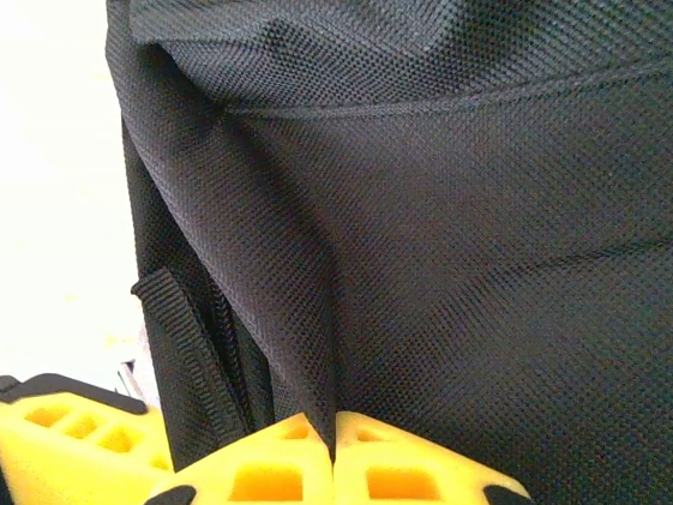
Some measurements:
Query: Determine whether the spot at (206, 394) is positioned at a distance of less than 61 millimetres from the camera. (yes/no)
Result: No.
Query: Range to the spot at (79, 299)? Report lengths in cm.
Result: 61.6 centimetres.
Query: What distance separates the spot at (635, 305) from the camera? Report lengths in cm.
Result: 8.5 centimetres.
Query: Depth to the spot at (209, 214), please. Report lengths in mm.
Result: 102 millimetres.
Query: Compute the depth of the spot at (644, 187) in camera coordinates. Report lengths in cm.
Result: 8.4 centimetres.
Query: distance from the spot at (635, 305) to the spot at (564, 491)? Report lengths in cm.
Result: 3.8 centimetres.
